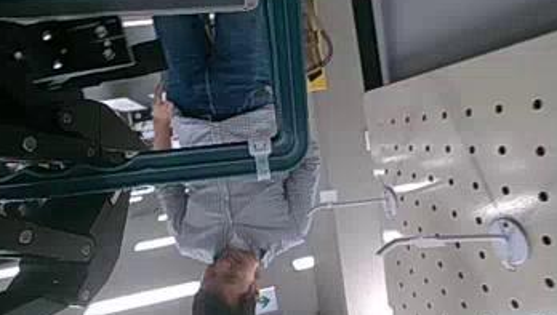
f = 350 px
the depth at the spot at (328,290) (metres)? 2.714 m
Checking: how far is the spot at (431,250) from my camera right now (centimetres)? 34.2 cm
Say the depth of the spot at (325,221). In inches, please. 98.9 in
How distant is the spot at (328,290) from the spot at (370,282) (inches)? 19.1 in
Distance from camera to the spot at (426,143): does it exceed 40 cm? no
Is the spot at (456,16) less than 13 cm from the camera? no
